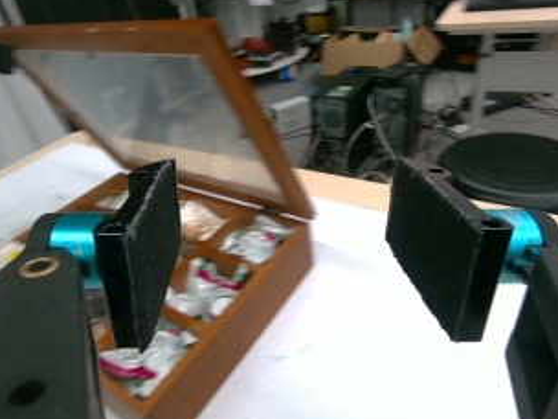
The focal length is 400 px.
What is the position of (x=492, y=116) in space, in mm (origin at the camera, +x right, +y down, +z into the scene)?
(1040, -453, 2014)

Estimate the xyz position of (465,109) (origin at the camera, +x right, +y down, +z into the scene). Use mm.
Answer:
(929, -501, 2059)

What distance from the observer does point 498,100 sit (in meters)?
2.097

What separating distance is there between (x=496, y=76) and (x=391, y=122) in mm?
401

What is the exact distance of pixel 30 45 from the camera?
303mm

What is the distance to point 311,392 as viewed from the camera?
10.77 inches

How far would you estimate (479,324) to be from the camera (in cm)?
8.3

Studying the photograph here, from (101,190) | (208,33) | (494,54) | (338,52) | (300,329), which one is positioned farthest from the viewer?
(338,52)

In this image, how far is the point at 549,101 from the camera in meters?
2.042

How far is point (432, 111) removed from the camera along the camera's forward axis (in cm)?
210.3

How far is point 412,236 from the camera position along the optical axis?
0.104m

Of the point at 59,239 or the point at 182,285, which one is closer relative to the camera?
the point at 59,239

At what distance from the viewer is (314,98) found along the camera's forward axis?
1653 millimetres

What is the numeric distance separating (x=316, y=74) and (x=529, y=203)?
2523mm

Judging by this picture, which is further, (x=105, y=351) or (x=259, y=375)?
(x=259, y=375)

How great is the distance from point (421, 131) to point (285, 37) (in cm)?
164.0

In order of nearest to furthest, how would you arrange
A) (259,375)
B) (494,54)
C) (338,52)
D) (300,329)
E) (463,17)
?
(259,375) → (300,329) → (463,17) → (494,54) → (338,52)

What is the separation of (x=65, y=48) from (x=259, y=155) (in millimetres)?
163

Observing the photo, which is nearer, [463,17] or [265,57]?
[463,17]

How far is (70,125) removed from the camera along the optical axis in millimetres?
1925

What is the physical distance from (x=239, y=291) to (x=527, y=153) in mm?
860

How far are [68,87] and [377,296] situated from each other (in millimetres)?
323

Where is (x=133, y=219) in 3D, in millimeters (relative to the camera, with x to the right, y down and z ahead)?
(-29, 2, 78)
